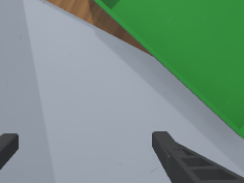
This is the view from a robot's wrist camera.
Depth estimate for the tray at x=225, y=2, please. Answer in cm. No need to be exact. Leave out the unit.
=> 26
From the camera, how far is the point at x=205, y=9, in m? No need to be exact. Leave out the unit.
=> 0.26
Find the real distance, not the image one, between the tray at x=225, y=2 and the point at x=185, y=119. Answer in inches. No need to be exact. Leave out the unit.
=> 5
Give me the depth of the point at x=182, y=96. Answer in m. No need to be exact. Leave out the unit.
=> 0.28
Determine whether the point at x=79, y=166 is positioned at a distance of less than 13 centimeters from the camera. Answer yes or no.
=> No.
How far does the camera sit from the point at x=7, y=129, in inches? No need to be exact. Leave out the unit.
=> 11
